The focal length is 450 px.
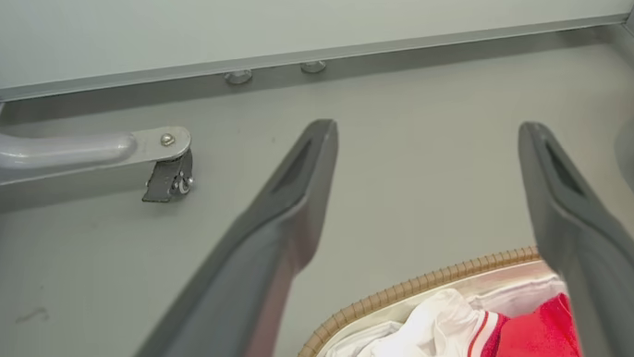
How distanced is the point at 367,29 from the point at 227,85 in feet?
0.768

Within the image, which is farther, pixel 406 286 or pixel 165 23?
pixel 165 23

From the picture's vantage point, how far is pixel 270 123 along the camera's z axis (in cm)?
66.1

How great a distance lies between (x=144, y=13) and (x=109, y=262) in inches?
11.09

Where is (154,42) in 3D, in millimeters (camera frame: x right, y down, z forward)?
(-196, -168, 580)

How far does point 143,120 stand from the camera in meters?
0.679

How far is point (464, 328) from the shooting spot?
1.200ft

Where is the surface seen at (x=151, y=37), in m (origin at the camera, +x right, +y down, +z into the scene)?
(-0.198, -0.172, 0.575)

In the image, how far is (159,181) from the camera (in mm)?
553

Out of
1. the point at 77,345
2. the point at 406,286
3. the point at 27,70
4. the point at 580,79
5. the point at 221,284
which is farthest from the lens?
the point at 580,79

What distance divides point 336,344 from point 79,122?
51.2cm

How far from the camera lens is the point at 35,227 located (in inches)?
23.32

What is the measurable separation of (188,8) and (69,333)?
0.364m

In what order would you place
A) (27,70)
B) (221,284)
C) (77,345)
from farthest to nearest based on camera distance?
1. (27,70)
2. (77,345)
3. (221,284)

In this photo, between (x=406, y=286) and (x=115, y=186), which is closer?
(x=406, y=286)

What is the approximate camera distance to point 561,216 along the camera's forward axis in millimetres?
75

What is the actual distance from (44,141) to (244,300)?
540 millimetres

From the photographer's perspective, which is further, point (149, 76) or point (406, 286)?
point (149, 76)

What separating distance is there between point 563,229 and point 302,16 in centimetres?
55.1

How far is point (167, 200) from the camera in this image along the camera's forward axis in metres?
0.544

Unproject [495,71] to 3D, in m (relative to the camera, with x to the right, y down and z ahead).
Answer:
(0.294, -0.175, 0.692)

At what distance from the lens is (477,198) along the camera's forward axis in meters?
0.558

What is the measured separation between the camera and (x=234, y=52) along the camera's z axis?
0.609 m
